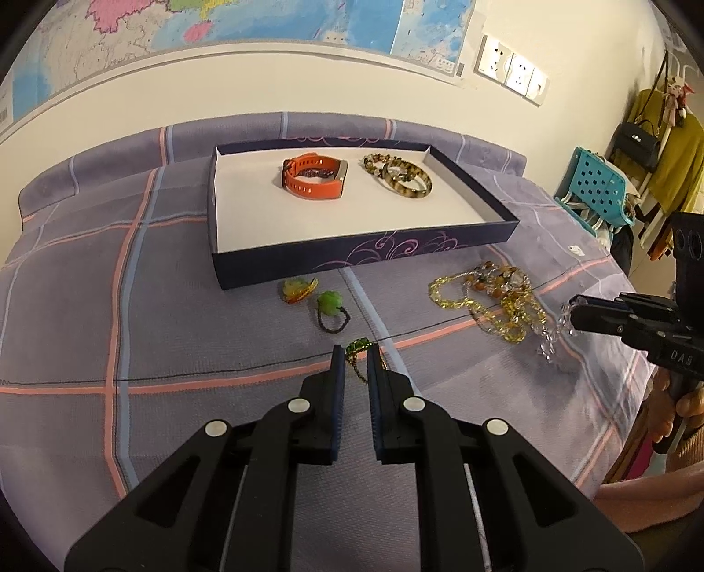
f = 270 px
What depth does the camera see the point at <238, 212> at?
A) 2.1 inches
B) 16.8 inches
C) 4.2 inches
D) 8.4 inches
D
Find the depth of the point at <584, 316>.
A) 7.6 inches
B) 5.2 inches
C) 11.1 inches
B
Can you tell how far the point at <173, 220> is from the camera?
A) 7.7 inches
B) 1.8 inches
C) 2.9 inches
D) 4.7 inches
A
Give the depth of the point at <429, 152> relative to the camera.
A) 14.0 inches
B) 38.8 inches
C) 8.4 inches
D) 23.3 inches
A
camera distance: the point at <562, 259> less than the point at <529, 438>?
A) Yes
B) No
B
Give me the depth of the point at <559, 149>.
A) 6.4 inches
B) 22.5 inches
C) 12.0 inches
B
